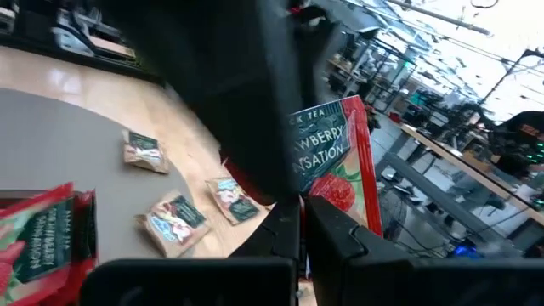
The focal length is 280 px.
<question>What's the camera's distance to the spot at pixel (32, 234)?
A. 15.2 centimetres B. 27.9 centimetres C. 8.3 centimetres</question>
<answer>A</answer>
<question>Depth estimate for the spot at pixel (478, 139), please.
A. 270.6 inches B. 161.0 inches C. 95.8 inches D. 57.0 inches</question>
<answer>C</answer>
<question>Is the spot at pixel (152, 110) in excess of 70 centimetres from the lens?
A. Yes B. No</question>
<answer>B</answer>
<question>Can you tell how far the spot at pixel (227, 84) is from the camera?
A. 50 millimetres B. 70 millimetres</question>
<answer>B</answer>
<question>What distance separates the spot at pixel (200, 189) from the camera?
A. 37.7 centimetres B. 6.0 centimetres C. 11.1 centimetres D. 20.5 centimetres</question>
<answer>A</answer>
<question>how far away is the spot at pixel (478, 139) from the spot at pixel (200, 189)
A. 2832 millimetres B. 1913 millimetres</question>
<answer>A</answer>
